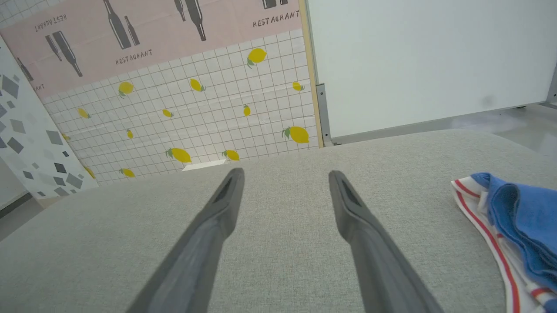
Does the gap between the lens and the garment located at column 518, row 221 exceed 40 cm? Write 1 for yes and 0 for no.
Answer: 0
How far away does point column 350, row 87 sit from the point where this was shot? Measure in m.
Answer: 1.039 m
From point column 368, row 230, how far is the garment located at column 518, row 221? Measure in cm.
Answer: 21.4 cm
